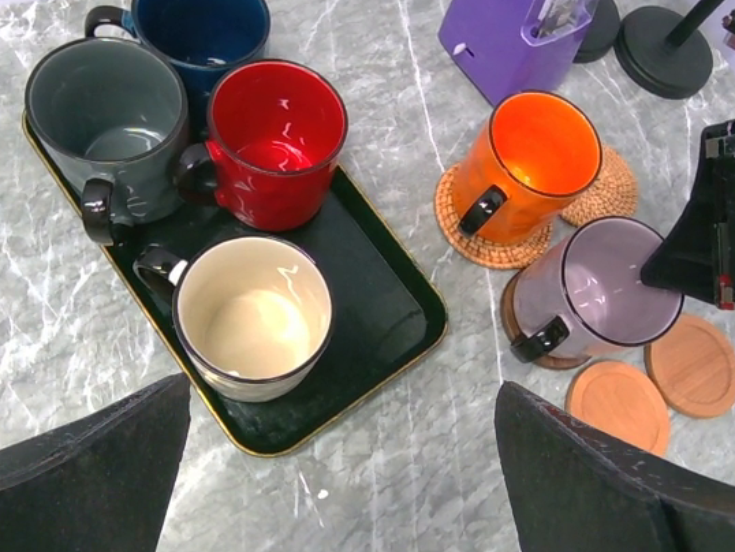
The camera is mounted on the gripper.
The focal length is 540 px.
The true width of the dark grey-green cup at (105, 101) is 8.7 centimeters.
